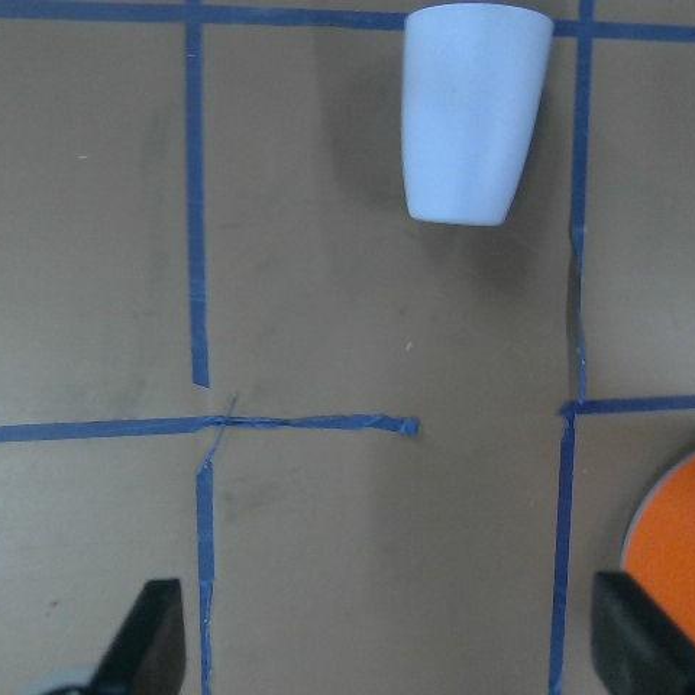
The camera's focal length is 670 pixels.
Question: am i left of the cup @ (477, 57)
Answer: yes

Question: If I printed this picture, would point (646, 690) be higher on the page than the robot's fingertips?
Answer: no

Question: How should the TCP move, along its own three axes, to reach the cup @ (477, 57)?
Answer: right 5.8 cm / up 18.4 cm / forward 19.5 cm

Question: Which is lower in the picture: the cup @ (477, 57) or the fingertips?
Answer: the fingertips

